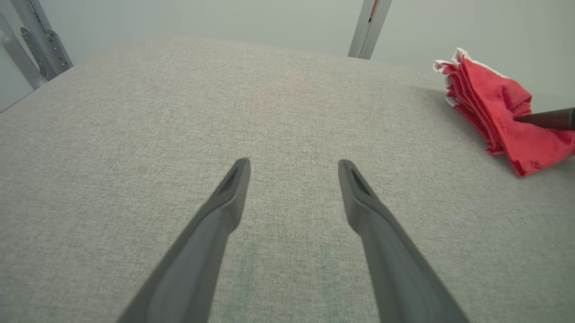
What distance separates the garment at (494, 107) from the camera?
22.8cm from the camera.
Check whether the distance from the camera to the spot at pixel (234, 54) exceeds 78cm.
no
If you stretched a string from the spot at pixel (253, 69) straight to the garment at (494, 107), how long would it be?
Somewhere around 29.1cm.
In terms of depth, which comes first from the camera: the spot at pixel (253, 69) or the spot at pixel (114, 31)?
the spot at pixel (253, 69)
